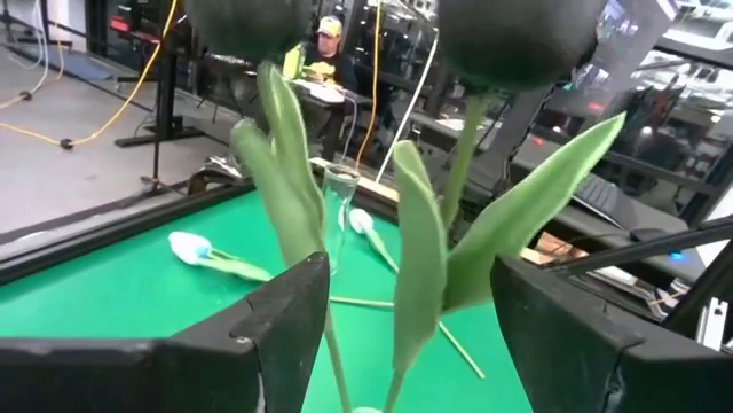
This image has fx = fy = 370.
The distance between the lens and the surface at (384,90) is 3.39 m.
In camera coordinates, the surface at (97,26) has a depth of 3.67 m.
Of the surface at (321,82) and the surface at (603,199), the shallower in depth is the surface at (603,199).
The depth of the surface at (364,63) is 3.10 m.
